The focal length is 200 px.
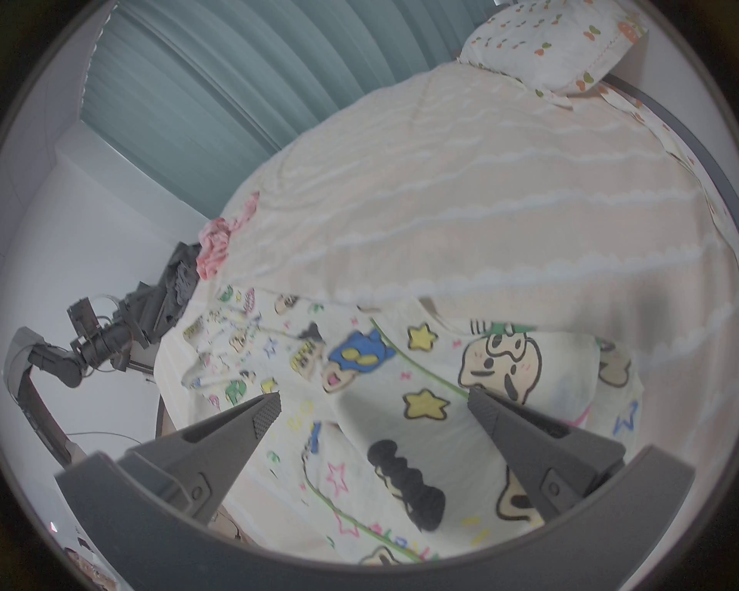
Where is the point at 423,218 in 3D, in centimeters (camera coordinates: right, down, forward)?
(5.7, -8.0, 19.6)

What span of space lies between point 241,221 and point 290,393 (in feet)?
2.171

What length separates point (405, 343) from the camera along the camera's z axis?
0.443 ft

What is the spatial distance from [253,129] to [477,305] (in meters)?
1.812

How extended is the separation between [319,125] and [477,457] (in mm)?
1257

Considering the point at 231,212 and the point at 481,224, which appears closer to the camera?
the point at 481,224

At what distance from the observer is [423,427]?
0.088 m

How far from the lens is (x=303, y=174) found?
48.2 centimetres

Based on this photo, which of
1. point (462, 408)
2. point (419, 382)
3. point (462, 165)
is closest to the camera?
point (462, 408)

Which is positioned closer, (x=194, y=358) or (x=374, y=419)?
(x=374, y=419)

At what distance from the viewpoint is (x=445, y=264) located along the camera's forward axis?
0.164m

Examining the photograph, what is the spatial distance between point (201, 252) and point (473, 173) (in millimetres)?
791

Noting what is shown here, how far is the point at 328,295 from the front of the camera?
0.217 m

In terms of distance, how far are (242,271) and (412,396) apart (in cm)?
43.2

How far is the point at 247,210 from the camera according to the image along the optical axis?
1.914 feet

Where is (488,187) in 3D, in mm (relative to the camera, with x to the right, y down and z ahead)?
(123, -111, 170)

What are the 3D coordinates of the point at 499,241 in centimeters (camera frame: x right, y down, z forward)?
(11.0, -4.6, 14.6)

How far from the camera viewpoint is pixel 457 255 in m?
0.161

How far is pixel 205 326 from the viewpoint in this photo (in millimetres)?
305

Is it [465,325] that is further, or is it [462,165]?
[462,165]

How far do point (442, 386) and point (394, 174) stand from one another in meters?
0.274

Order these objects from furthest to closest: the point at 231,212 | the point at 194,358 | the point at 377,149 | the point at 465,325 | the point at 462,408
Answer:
the point at 231,212 > the point at 194,358 > the point at 377,149 > the point at 465,325 > the point at 462,408

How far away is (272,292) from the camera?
0.913ft
